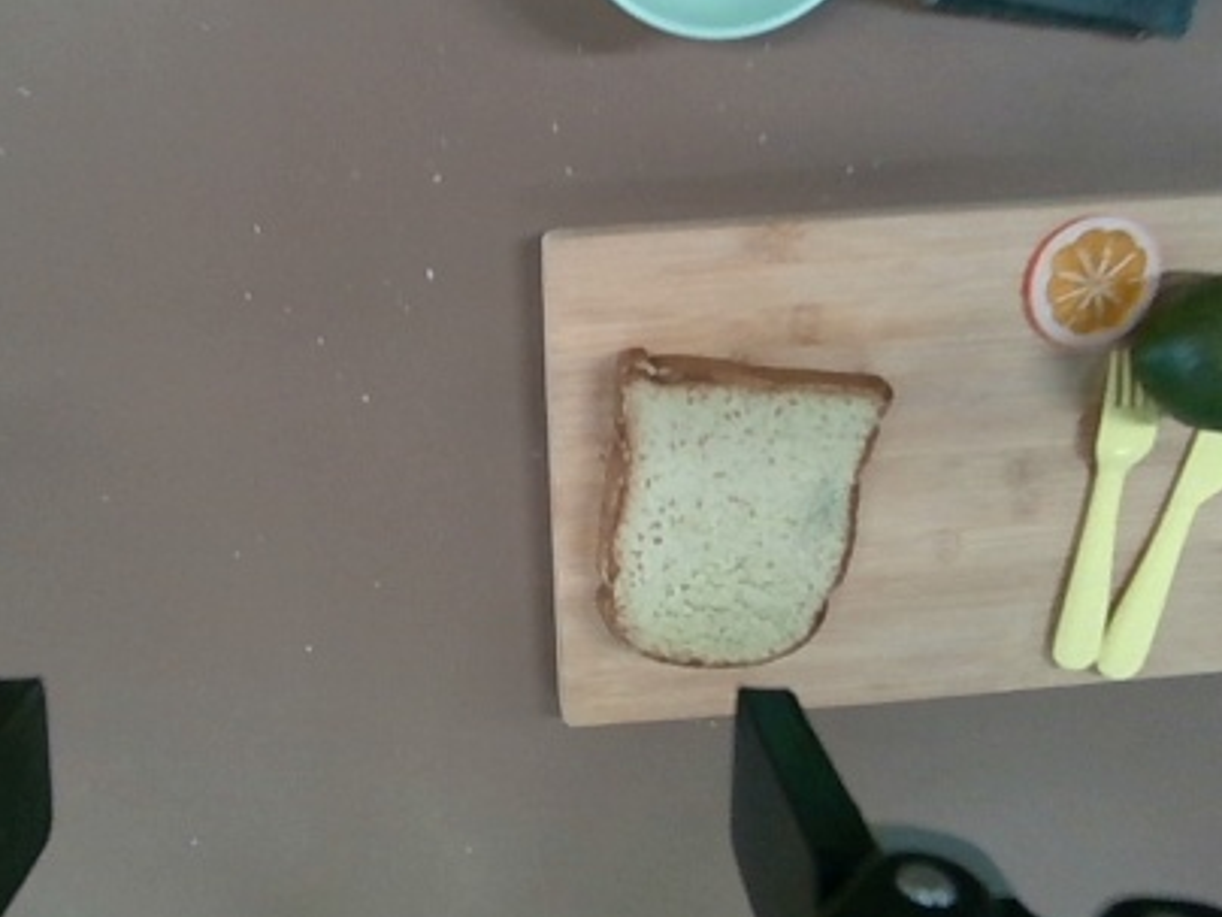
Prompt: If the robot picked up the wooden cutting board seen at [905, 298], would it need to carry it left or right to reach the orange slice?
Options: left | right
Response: right

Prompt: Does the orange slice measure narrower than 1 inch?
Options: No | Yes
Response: No

